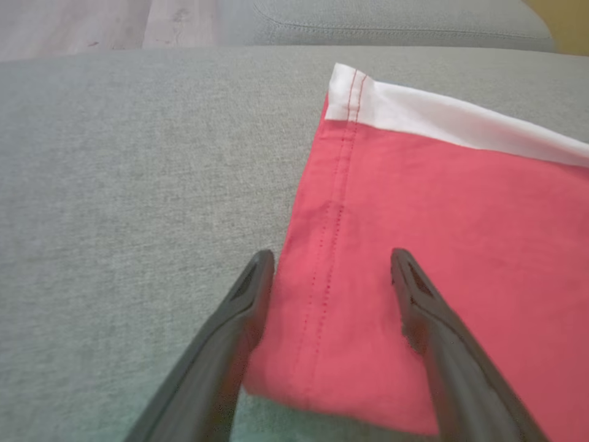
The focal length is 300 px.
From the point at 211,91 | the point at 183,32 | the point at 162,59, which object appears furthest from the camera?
the point at 183,32

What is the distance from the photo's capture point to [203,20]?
1180 millimetres

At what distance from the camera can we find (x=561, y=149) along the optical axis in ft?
0.454

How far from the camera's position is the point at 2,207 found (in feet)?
0.445

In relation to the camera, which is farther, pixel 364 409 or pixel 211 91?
pixel 211 91

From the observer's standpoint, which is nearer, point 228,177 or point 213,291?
point 213,291

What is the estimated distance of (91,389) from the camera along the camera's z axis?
0.094 metres

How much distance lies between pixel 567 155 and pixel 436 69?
0.450ft

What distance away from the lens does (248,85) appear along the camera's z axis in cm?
20.3

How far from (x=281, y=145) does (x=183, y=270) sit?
3.21 inches

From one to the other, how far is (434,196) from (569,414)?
3.57 inches

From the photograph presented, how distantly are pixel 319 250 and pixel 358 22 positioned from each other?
0.413 m

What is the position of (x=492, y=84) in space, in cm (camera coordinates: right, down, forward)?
(15.6, -10.9, 22.2)

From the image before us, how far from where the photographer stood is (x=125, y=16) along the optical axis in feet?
3.851

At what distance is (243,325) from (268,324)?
0.92 inches

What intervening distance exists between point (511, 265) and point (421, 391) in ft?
0.206

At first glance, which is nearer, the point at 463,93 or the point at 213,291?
the point at 213,291

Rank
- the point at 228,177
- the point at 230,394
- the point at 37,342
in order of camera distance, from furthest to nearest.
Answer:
the point at 228,177 → the point at 37,342 → the point at 230,394

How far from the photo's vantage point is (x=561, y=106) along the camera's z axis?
0.206 m

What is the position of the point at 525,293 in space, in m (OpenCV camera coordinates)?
(0.086, 0.027, 0.100)

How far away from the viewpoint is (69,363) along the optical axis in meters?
0.098

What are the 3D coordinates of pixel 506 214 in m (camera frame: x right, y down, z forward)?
(0.093, -0.003, 0.122)

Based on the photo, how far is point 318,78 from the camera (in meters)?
0.214
